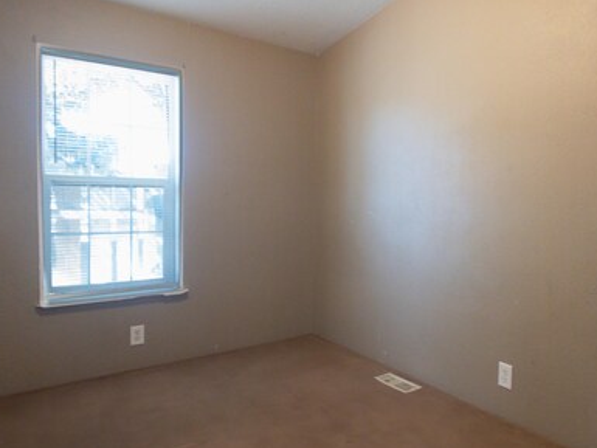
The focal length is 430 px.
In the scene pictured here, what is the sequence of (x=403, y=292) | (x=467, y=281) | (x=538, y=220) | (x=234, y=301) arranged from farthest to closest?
(x=234, y=301), (x=403, y=292), (x=467, y=281), (x=538, y=220)

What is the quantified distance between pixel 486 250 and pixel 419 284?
56 cm

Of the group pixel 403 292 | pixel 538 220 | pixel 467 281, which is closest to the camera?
pixel 538 220

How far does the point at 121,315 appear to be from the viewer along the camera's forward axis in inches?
115

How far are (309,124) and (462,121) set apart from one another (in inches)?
59.8

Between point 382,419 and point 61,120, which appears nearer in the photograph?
point 382,419

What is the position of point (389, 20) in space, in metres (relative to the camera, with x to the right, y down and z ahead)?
(0.61, -1.33, 2.73)

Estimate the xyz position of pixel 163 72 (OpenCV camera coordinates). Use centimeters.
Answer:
(-83, -98, 296)

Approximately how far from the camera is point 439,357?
243 cm

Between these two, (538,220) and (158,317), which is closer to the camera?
(538,220)

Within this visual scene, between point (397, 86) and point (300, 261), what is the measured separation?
5.13 ft

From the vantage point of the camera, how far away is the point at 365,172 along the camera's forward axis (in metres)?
3.01

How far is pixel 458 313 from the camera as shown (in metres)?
2.29

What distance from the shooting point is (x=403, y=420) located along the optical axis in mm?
2121

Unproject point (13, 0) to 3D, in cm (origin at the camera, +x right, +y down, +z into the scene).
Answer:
(-147, -119, 257)

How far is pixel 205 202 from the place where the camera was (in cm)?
311

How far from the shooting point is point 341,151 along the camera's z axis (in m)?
3.23

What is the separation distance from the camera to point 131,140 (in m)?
2.89

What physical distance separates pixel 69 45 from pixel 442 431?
2886 mm

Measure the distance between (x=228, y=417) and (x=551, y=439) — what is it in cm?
156

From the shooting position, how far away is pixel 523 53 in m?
1.90

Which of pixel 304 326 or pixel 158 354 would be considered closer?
pixel 158 354

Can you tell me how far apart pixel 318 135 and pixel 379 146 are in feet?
2.48
